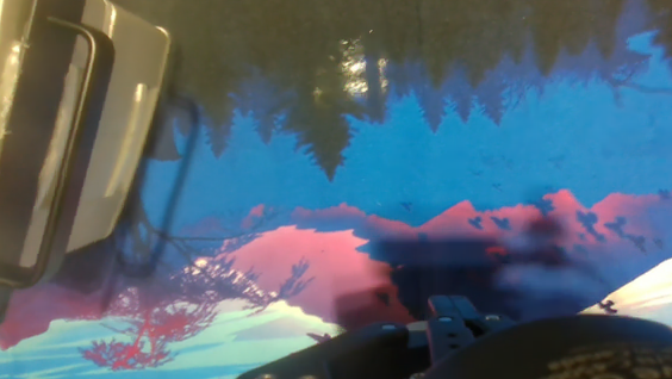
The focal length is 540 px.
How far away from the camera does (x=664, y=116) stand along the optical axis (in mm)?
405

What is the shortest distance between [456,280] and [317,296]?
0.365ft

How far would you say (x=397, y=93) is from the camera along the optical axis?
0.413 m

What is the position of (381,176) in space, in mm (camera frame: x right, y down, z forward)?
(36, -10, 419)

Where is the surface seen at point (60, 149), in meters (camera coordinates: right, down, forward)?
(-0.148, -0.022, 0.298)

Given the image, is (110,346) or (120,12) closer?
(120,12)

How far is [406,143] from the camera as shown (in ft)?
1.364

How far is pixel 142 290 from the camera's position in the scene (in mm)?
435

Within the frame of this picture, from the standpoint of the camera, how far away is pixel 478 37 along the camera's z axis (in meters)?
0.406

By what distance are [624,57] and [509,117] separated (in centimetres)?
9.7

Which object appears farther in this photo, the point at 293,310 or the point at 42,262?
the point at 293,310

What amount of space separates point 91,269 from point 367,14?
0.961 feet

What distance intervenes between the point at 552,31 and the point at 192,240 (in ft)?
1.053

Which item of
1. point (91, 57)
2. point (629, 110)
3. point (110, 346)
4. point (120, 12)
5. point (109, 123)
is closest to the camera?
point (91, 57)

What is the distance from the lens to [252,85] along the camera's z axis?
1.377 feet

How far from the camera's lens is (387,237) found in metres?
0.423

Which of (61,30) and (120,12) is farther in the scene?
(120,12)

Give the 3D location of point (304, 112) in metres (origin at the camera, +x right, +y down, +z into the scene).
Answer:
(-0.024, -0.060, 0.419)

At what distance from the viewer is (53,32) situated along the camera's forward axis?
0.259 meters

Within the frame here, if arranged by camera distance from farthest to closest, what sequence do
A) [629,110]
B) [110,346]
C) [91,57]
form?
[110,346] > [629,110] > [91,57]

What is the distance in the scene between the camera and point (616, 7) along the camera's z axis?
398 millimetres

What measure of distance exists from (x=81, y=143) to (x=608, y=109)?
0.362m

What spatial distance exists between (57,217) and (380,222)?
22.9cm
